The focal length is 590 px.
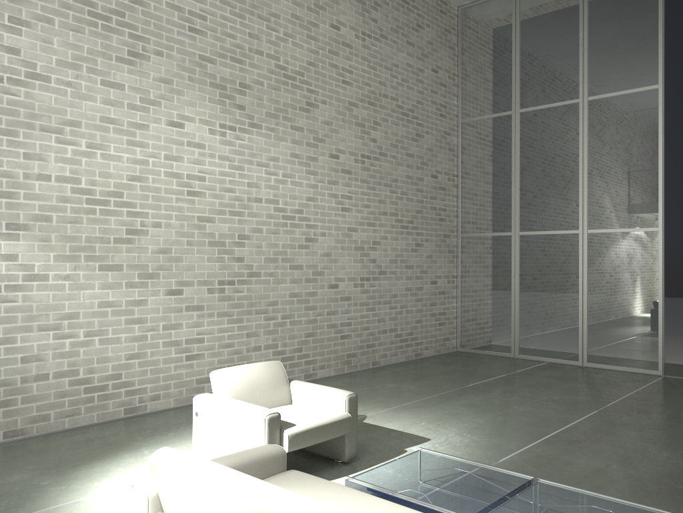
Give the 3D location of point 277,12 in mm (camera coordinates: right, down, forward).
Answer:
(-786, -2978, 7226)

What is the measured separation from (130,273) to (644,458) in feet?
15.8

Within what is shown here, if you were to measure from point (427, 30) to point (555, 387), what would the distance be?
5920 mm

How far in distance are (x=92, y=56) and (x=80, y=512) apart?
400 centimetres

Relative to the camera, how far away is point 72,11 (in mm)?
5388

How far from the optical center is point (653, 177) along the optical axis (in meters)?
8.22

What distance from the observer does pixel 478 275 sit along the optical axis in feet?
32.8

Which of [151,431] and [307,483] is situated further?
[151,431]

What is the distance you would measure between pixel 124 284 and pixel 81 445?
1.55m

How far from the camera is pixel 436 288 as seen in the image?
32.2 feet

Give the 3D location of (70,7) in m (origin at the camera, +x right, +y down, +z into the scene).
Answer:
(-2.46, -2.26, 5.37)

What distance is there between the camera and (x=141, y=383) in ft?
19.3

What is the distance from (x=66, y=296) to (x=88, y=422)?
1189 mm

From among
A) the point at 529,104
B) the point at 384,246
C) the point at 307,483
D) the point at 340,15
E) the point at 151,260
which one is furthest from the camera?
the point at 529,104

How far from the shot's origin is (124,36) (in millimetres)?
5758

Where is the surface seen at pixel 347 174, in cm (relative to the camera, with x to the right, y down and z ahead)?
(9, -113, 818)

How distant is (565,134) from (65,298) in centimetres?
733

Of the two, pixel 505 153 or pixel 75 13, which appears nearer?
pixel 75 13

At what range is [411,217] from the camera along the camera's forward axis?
931 centimetres

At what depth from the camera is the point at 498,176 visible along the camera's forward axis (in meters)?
9.78

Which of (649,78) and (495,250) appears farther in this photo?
(495,250)

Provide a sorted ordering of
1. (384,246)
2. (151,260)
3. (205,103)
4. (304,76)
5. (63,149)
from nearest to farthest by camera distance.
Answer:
(63,149) < (151,260) < (205,103) < (304,76) < (384,246)

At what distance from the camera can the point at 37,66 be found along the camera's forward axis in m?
5.16
